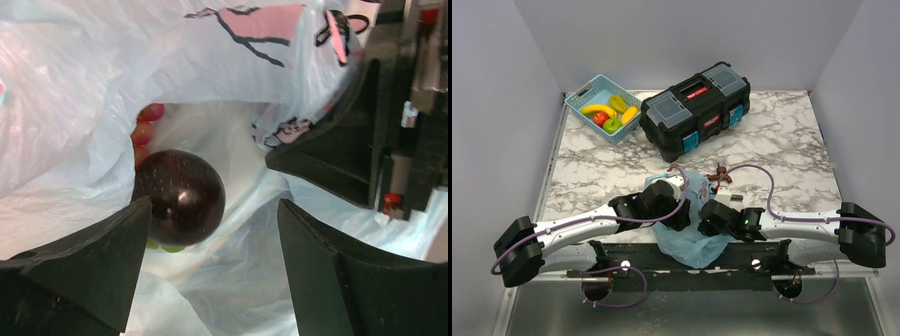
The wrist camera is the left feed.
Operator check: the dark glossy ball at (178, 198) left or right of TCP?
Hmm, left.
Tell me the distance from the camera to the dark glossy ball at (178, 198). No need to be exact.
Its depth is about 169 mm.
